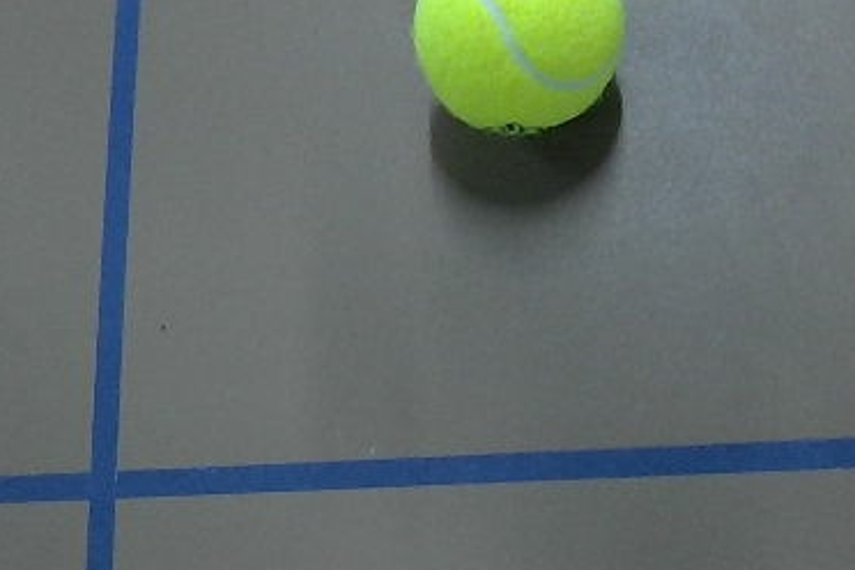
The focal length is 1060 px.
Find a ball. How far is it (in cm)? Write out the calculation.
Location: (518, 12)
Endpoints: (414, 25), (624, 25)
Size in pixels = 624 − 414 = 210 px
True size ≈ 6.6 cm
Depth = focal length × true size / size in pixels = 1060 × 6.6 / 210 = 33.3 cm
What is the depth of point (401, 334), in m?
0.372
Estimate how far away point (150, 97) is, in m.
0.402
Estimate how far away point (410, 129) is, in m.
0.383
